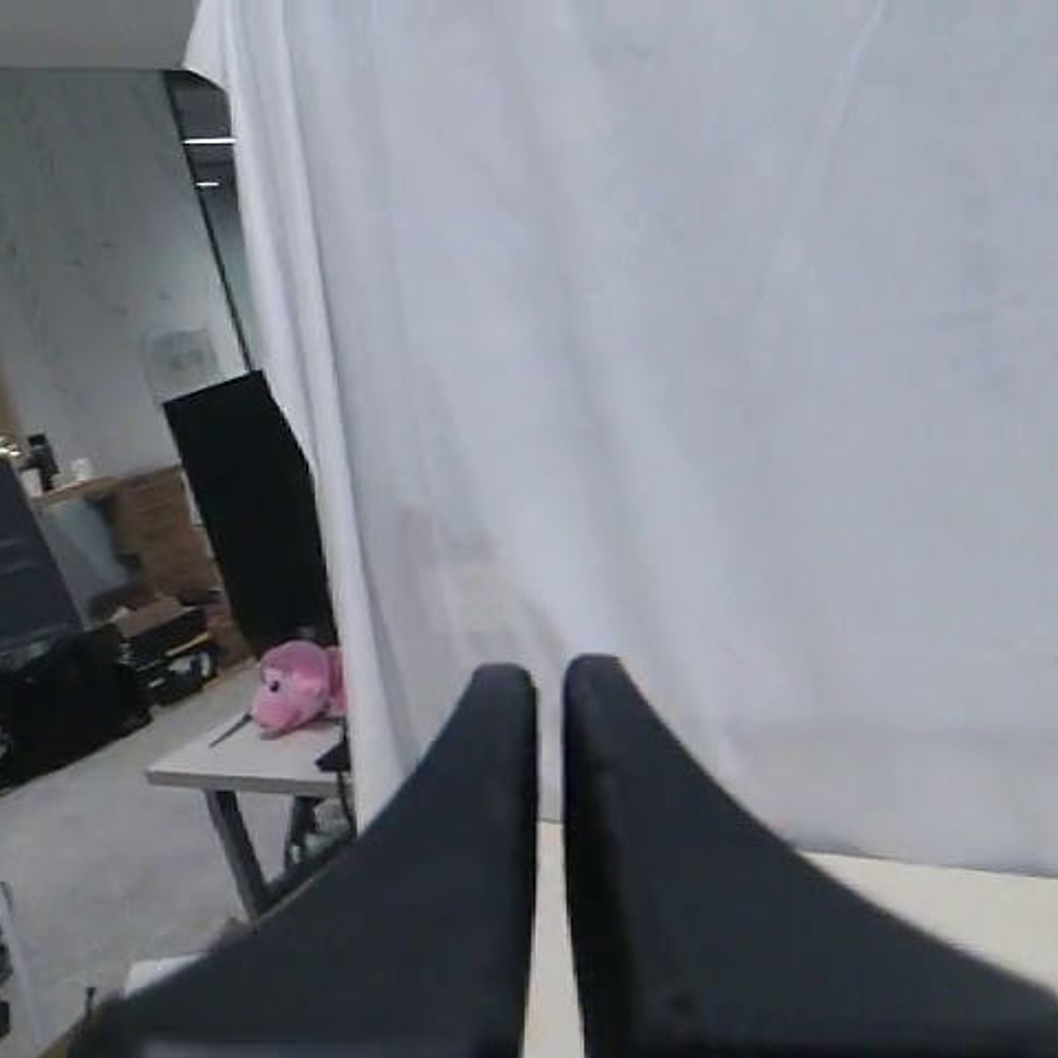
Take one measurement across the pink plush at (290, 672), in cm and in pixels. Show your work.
Actual size: about 13.2 cm
Edges: (281, 644), (307, 721)
Size in the image = sqrt((307 - 281)^2 + (721 - 644)^2) = 81 px
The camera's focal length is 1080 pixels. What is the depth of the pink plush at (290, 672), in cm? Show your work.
Depth = focal length * actual size / size in the image = 1080 * 13.2 / 81 = 176.0 cm
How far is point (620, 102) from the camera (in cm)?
89.6
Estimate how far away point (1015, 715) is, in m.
0.830
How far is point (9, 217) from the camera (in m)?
4.639
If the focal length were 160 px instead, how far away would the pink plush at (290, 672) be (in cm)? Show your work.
Depth = focal length * actual size / size in the image = 160 * 13.2 / 81 = 26.1 cm
